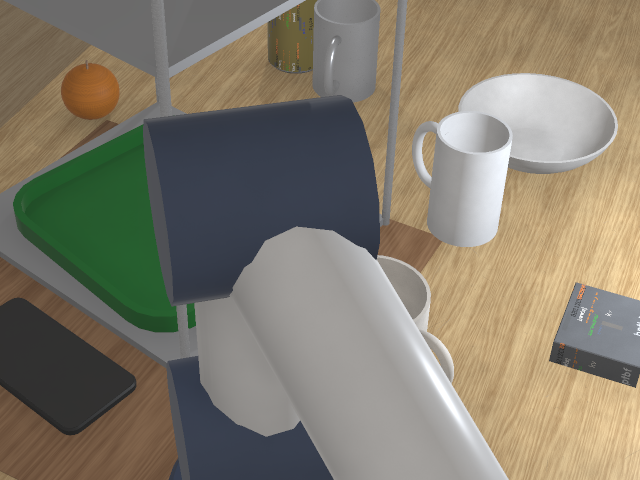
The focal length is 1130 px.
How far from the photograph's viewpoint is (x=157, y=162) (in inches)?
23.92

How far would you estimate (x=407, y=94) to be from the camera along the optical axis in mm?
1292

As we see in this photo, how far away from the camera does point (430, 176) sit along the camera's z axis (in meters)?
1.12

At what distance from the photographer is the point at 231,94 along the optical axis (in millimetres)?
1284

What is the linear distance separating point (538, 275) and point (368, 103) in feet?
1.06

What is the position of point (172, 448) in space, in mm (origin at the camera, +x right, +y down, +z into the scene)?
(-117, 165, 896)

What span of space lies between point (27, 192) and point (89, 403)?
0.27m

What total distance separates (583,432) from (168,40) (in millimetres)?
455

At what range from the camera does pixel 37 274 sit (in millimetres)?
1035

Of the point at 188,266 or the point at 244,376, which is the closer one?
the point at 188,266

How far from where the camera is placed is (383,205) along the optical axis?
1.10m

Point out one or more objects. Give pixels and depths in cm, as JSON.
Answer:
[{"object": "bowl", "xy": [546, 120], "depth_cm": 124.5}, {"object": "phone", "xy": [57, 369], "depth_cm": 94.6}]

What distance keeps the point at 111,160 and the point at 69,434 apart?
0.35 meters

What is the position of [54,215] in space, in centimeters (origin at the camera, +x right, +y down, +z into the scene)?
(-25.7, -2.4, 109.5)

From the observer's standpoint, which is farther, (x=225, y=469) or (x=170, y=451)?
(x=170, y=451)

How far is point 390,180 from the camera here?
3.531ft

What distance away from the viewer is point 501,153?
40.44 inches

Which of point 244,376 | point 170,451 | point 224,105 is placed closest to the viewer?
point 244,376
